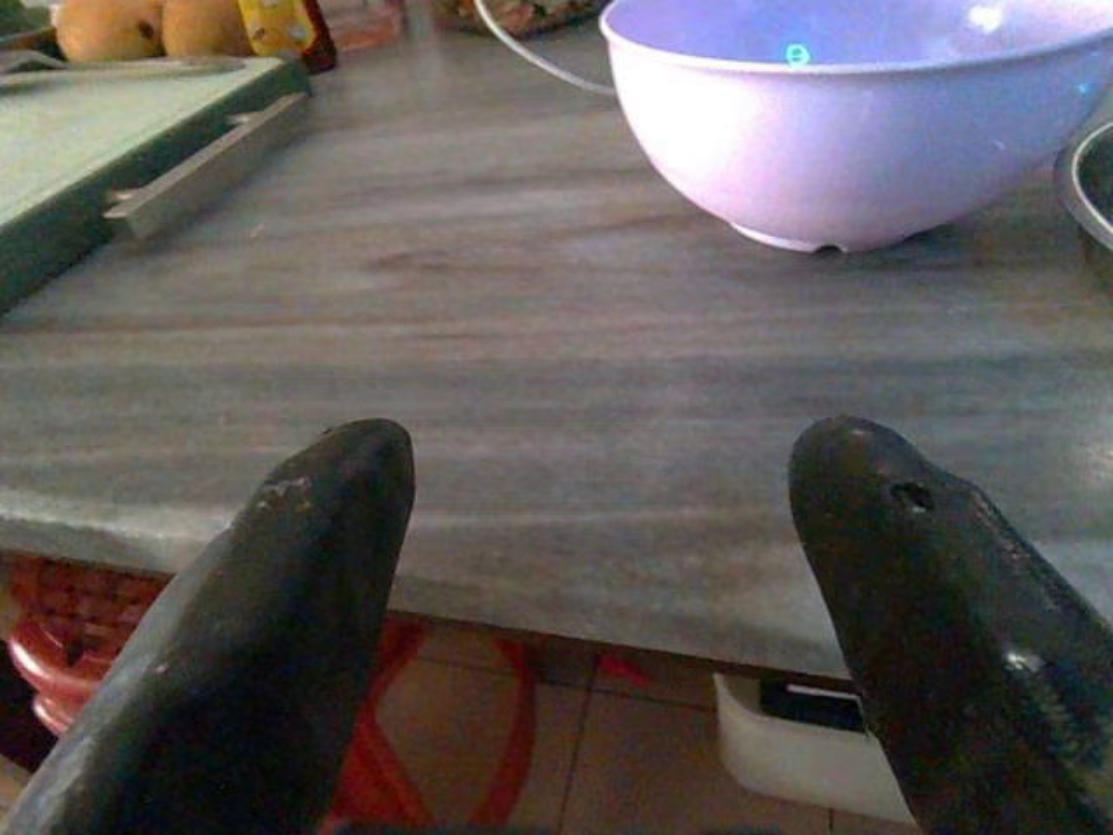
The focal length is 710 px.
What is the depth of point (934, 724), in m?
0.07
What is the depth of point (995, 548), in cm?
6.5
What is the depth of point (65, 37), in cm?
43.5
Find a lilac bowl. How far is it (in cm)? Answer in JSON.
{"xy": [833, 122], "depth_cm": 15.5}
